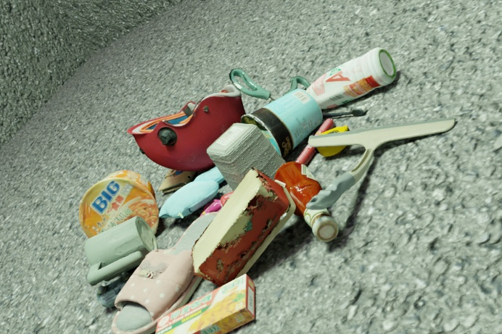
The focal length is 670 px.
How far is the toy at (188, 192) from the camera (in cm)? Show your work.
Opposite edges: (160, 217), (223, 175)
Actual size ≈ 14.2 cm
Size in pixels = √((223 - 160)² + (217 - 175)²) = 76 px
Depth = focal length · actual size / size in pixels = 670 · 14.2 / 76 = 125.2 cm
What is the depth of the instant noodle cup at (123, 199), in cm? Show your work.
Opposite edges: (78, 208), (158, 208)
Actual size ≈ 15.7 cm
Size in pixels = 158 - 78 = 80 px
Depth = focal length · actual size / size in pixels = 670 · 15.7 / 80 = 131.5 cm
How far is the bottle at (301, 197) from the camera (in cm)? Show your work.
Opposite edges: (285, 163), (332, 241)
Actual size ≈ 13.4 cm
Size in pixels = √((332 - 285)² + (241 - 163)²) = 91 px
Depth = focal length · actual size / size in pixels = 670 · 13.4 / 91 = 98.7 cm
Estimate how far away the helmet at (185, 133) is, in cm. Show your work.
Opposite edges: (141, 152), (244, 108)
Actual size ≈ 22.5 cm
Size in pixels = √((244 - 141)² + (152 - 108)²) = 112 px
Depth = focal length · actual size / size in pixels = 670 · 22.5 / 112 = 134.6 cm
